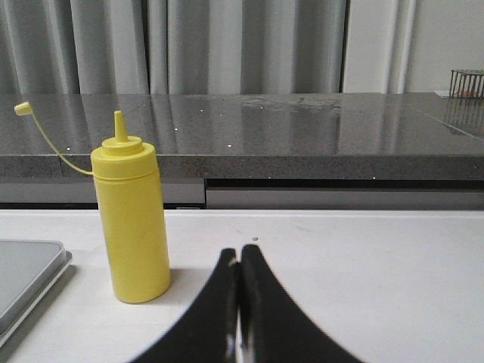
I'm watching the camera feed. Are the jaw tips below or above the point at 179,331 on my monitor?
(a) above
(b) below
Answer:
a
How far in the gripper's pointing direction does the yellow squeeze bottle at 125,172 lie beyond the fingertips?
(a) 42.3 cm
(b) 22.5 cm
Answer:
b
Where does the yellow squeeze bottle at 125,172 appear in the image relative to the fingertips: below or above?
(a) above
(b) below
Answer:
a
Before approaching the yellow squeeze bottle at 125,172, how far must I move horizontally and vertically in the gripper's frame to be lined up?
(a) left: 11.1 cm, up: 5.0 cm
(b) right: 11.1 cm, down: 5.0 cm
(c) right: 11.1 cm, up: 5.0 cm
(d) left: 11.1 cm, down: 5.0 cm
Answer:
d
